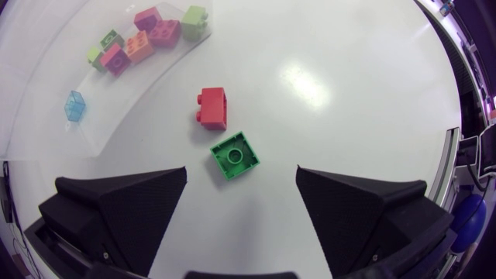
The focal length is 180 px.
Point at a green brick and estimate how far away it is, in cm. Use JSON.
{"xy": [233, 153], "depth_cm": 15.3}
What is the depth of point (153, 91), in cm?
18.3
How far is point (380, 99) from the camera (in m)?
0.178
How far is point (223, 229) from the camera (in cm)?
15.2
